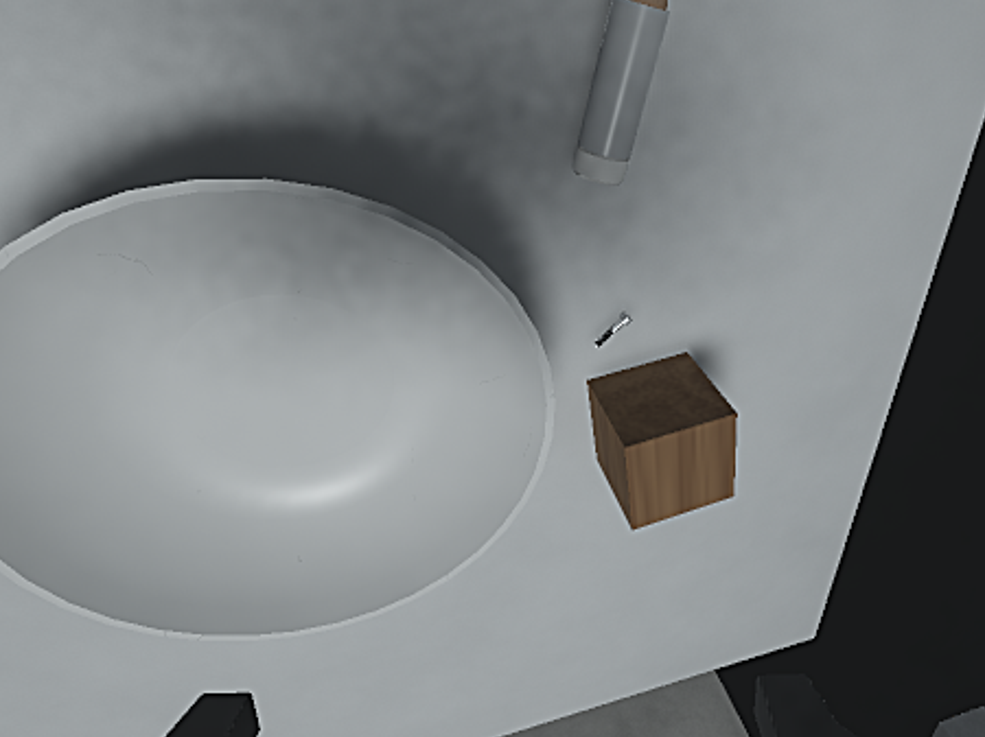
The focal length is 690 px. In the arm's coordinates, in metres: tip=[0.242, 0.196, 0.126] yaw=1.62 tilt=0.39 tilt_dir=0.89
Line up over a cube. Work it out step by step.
Cube: at (664, 438)
Where the gripper would land: (414, 316)
Error right in the picture ≈ 0.083 m
Error up in the picture ≈ -0.048 m
Picture right, in the arm's axes = (cos(yaw), sin(yaw)) = (cos(1.62), sin(1.62)) = (-0.049, 0.999)
Picture up, in the arm's axes = (-sin(yaw), cos(yaw)) = (-0.999, -0.049)
Move = error right × picture right + error up × picture up = 0.083 × (-0.049, 0.999) + (-0.048) × (-0.999, -0.049) = (0.044, 0.085) m
New position = tip + move = (0.242, 0.196) + (0.044, 0.085) = (0.286, 0.281) m
Length of the move = √(0.044² + 0.085²) = 0.096 m
Already lined up (within 0.02 m)? 0.096 ≥ 0.02, so no
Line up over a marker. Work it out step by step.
Marker: at (631, 47)
Where the gripper would land: (414, 316)
Error right in the picture ≈ 0.077 m
Error up in the picture ≈ 0.085 m
Picture right, in the arm's axes = (cos(yaw), sin(yaw)) = (cos(1.62), sin(1.62)) = (-0.049, 0.999)
Picture up, in the arm's axes = (-sin(yaw), cos(yaw)) = (-0.999, -0.049)
Move = error right × picture right + error up × picture up = 0.077 × (-0.049, 0.999) + 0.085 × (-0.999, -0.049) = (-0.089, 0.073) m
New position = tip + move = (0.242, 0.196) + (-0.089, 0.073) = (0.153, 0.269) m
Length of the move = √((-0.089)² + 0.073²) = 0.115 m
Already lined up (within 0.02 m)? 0.115 ≥ 0.02, so no
